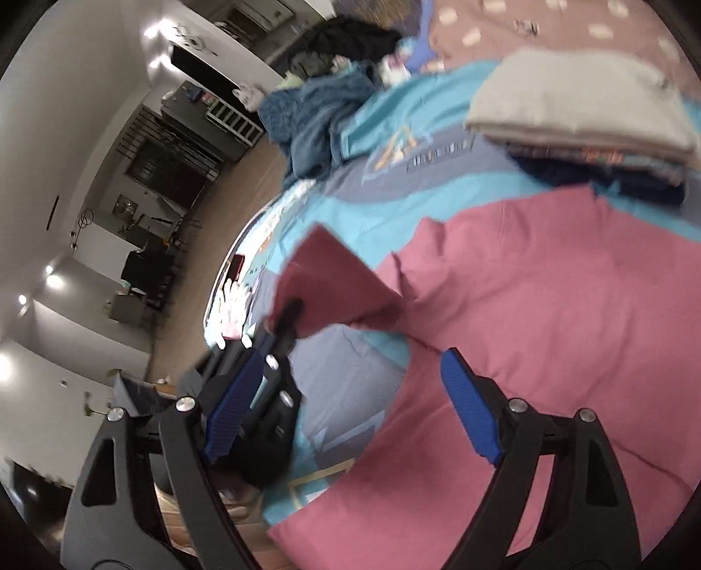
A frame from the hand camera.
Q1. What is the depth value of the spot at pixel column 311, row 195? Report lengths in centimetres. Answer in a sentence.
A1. The estimated depth of the spot at pixel column 311, row 195 from the camera is 75.7 centimetres.

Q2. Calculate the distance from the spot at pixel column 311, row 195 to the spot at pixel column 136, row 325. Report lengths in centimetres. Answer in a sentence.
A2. The actual distance between the spot at pixel column 311, row 195 and the spot at pixel column 136, row 325 is close to 408.1 centimetres.

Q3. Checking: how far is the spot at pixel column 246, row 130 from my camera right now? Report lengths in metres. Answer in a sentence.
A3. The distance between the lens and the spot at pixel column 246, row 130 is 3.472 metres.

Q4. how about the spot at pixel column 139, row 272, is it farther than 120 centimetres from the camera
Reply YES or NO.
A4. YES

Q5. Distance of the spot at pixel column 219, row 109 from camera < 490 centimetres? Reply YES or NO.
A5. YES

